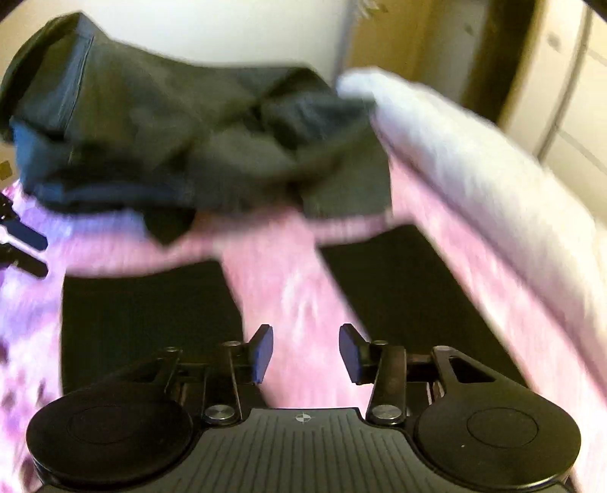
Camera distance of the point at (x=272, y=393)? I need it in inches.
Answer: 7.7 inches
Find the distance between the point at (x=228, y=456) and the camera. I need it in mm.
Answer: 44 millimetres
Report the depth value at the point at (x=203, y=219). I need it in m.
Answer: 0.312 metres
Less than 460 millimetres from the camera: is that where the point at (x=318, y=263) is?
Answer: Yes
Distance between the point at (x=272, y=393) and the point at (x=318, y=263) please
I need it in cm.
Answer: 14.3 centimetres
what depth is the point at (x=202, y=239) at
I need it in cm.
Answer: 29.1 centimetres
